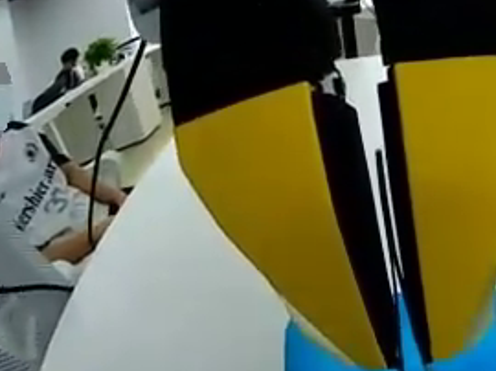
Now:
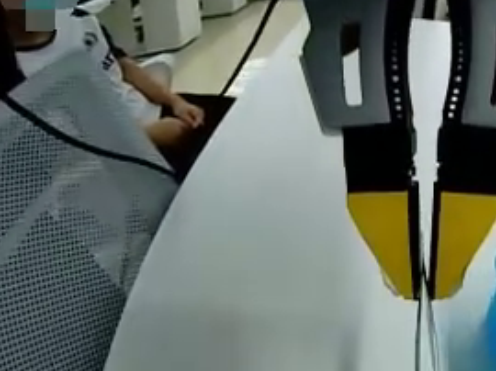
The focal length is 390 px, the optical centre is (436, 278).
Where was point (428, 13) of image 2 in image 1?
[351, 51]
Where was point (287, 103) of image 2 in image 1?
[174, 185]
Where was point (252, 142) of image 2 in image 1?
[135, 235]
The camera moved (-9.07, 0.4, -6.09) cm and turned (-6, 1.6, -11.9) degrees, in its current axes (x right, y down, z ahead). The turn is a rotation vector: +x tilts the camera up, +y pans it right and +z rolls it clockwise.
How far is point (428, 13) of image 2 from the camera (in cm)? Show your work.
Same point in image 1: (351, 51)
Lens distortion: too large to triangulate
Depth by eye ≈ 87.5 cm
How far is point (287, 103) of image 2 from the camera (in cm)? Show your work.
Same point in image 1: (174, 185)
Lens distortion: too large to triangulate
Depth by eye ≈ 36.9 cm
